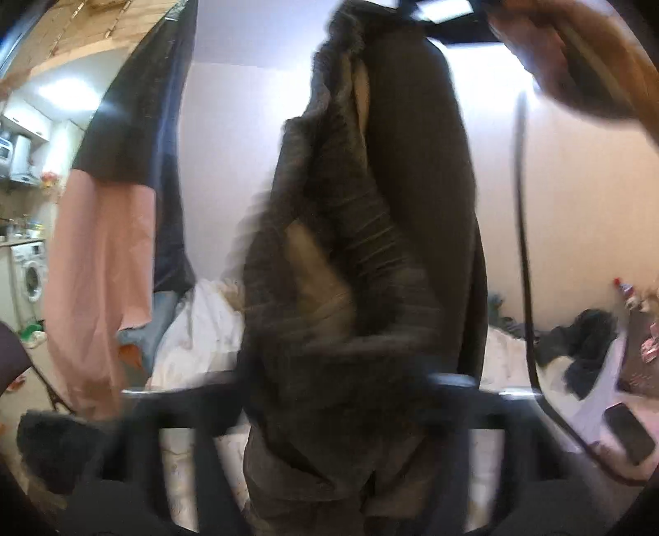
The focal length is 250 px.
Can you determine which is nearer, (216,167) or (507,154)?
(507,154)

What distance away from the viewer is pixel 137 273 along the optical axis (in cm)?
62.0

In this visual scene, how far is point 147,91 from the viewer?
0.54 metres

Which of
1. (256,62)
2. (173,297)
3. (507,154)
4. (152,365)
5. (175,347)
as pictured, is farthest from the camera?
(256,62)

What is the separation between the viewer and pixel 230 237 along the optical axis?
1.66 meters

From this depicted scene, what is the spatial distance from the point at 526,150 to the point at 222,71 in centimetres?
210.5

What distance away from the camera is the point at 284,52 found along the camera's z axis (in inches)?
61.46

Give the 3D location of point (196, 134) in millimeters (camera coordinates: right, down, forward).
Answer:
(-935, -905, 1423)

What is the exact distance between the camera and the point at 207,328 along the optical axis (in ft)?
2.72

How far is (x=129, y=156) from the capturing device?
1.763ft

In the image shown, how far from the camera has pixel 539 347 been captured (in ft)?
2.23

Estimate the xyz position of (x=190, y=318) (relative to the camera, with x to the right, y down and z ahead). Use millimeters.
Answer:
(-518, 202, 821)

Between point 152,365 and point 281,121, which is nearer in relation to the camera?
point 152,365

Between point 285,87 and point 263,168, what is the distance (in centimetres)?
73.4

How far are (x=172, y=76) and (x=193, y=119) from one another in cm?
92.4

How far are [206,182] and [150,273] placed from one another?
1177mm

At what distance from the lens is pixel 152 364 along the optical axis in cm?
48.0
